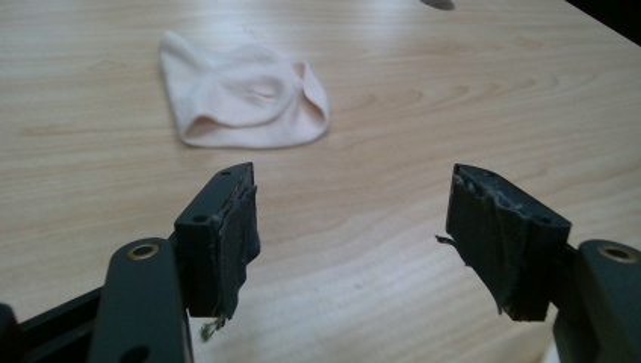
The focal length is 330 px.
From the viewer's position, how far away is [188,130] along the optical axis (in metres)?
0.183

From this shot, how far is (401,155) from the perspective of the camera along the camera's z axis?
8.40 inches

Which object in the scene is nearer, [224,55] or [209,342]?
[209,342]

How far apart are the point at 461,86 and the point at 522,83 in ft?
0.236

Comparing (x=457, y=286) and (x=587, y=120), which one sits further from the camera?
(x=587, y=120)

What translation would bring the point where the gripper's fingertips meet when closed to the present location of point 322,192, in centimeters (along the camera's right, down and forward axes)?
(-0.8, -0.1, 6.9)

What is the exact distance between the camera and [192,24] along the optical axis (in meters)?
0.265

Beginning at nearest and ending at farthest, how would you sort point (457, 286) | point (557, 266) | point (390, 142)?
point (557, 266) < point (457, 286) < point (390, 142)

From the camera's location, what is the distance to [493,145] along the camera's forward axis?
0.237 m

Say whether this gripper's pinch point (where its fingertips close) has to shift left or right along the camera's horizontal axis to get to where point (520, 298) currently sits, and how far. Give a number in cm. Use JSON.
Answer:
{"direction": "right", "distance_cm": 3.6}

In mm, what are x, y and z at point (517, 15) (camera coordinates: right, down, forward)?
(253, -213, 417)

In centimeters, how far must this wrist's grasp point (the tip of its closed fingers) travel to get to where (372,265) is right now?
6.0

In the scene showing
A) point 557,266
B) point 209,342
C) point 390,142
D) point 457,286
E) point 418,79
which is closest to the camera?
point 557,266

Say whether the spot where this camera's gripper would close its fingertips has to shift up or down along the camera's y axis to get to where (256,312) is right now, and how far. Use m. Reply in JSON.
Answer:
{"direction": "down", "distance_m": 0.047}

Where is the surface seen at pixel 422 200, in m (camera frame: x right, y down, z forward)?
(0.060, 0.011, 0.192)

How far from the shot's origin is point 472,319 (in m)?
0.152

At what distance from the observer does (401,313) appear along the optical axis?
0.485 ft

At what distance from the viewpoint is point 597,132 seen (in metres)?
0.276

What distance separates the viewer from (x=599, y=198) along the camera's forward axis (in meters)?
0.222

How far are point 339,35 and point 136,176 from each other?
0.215 m

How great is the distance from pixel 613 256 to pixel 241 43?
0.860ft

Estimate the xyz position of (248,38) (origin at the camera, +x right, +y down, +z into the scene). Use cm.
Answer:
(-5.9, -11.7, 26.6)

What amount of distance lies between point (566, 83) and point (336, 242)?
30.9 centimetres

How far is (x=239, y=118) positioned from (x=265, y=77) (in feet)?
0.122

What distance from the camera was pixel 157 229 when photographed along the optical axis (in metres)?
0.151

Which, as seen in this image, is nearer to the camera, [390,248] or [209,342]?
[209,342]
